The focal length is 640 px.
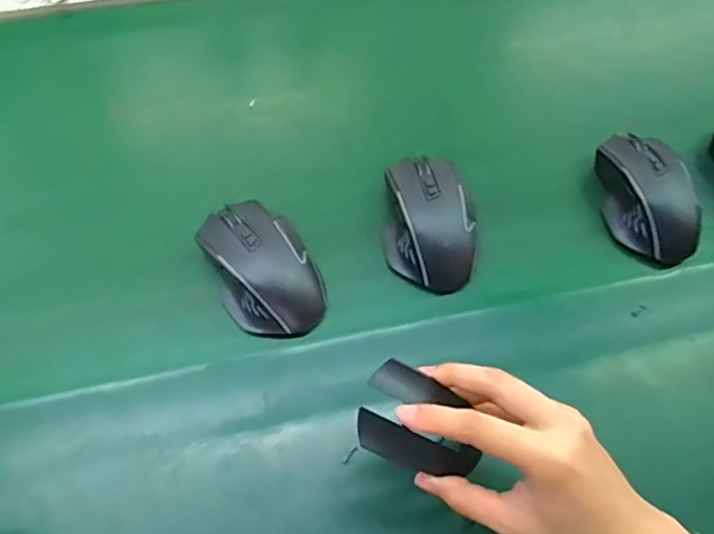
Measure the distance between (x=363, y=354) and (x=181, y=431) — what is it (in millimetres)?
140

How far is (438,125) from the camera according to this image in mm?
857

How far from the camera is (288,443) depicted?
1.425 ft

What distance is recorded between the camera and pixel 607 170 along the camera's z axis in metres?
0.547

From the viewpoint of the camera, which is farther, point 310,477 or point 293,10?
point 293,10

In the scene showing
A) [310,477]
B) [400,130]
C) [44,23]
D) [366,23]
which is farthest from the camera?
[400,130]

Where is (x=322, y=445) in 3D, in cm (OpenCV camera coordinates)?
(-2.3, 12.1, 43.4)

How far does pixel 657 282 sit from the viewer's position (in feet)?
1.652

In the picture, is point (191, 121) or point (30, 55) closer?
point (30, 55)

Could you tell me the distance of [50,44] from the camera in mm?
734

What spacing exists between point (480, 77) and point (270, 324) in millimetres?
473

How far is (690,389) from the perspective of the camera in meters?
0.480

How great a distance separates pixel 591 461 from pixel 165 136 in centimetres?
70.0

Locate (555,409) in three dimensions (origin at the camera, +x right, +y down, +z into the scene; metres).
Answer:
(0.102, 0.073, 0.334)

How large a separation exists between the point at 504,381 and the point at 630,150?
0.949ft

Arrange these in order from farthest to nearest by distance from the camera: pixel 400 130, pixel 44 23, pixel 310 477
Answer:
1. pixel 400 130
2. pixel 44 23
3. pixel 310 477

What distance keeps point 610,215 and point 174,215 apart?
0.594 metres

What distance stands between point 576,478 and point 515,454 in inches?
1.22

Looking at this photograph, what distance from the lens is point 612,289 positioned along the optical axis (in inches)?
20.01

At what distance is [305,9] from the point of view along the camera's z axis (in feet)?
2.564

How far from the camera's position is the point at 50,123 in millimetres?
782

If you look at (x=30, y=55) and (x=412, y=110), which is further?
(x=412, y=110)

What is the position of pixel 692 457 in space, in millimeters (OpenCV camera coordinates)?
(250, 142, 484)
